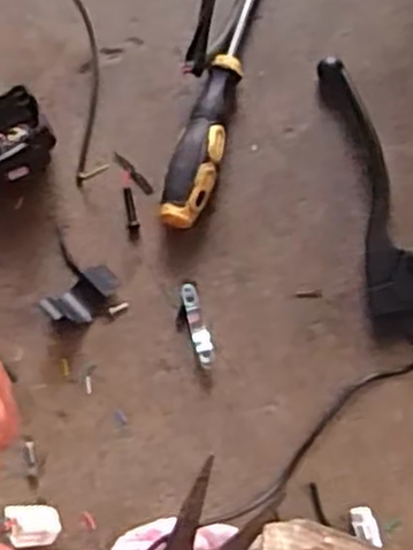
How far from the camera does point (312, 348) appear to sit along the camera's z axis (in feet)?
1.662

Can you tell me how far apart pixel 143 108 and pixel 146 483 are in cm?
23.4

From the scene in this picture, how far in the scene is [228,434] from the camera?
494 millimetres

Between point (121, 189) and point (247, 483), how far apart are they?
196mm

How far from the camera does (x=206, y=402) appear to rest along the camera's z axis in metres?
0.496

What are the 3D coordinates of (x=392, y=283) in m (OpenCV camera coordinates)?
(0.112, 0.005, 0.499)

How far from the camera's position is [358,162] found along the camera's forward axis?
526 millimetres

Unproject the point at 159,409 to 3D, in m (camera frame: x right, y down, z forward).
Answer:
(-0.029, 0.081, 0.495)

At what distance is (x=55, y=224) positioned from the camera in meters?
0.509

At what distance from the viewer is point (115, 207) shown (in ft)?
1.688

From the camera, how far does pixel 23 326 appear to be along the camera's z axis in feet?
1.639

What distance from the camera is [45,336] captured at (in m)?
0.501

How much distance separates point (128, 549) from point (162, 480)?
0.044 m

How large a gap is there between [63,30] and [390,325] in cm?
28.1

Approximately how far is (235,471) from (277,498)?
29 mm

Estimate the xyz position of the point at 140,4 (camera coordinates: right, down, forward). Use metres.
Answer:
(-0.044, -0.179, 0.543)

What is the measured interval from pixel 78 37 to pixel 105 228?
0.131 meters

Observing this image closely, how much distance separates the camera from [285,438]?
0.493 metres
